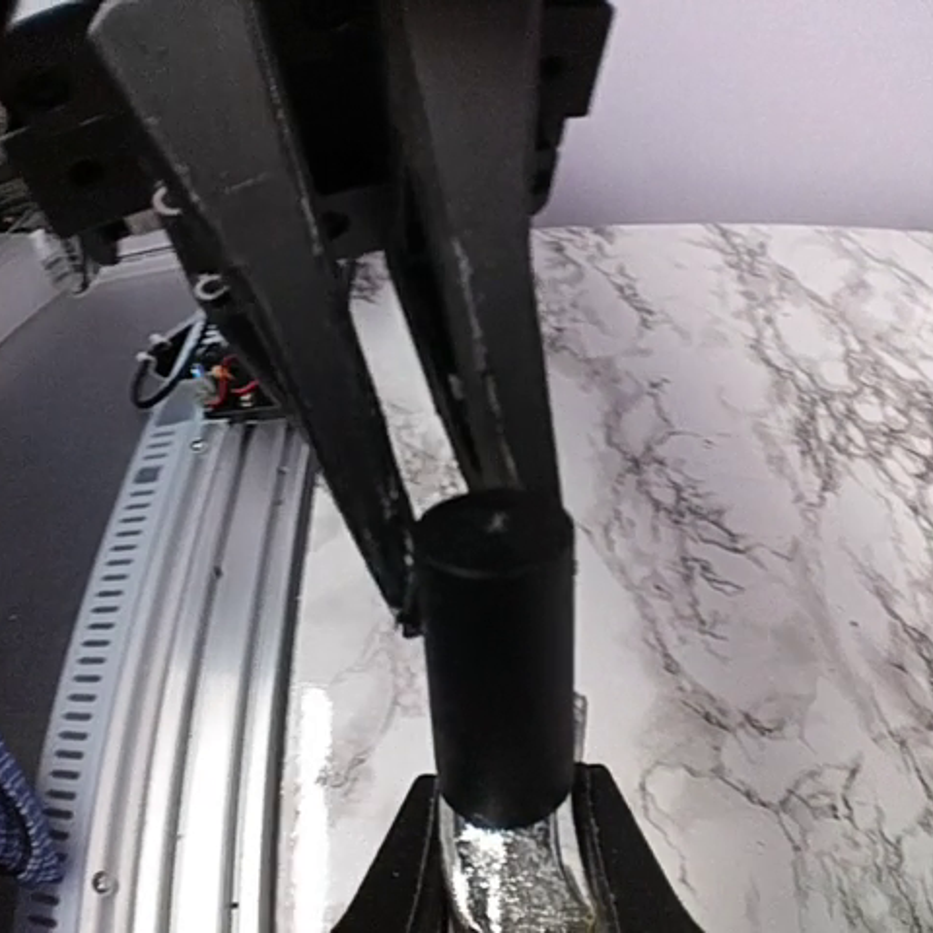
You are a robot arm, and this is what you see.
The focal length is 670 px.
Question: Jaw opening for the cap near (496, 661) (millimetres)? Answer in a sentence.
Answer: The width across the cap near (496, 661) works out to 15mm.

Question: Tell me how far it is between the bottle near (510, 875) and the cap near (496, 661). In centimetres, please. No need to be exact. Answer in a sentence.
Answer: Between the bottle near (510, 875) and the cap near (496, 661), the distance is 3cm.

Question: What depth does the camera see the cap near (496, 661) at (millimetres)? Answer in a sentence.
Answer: The cap near (496, 661) has a depth from the camera of 61mm.

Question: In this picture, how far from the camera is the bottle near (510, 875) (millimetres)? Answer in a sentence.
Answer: The bottle near (510, 875) lies at roughly 65mm from the camera.

